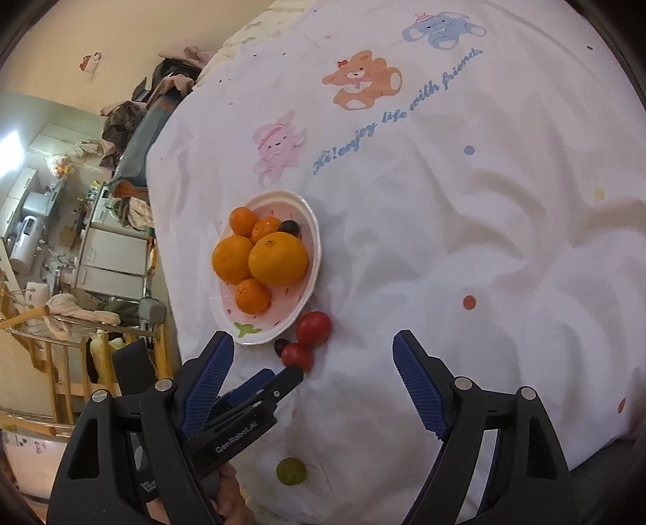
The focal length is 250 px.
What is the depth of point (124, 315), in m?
1.805
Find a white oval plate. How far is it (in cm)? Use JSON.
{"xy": [283, 204], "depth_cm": 30.7}
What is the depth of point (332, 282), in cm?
24.6
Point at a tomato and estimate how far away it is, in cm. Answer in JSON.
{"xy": [315, 325], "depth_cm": 23.0}
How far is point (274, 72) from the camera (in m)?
0.412
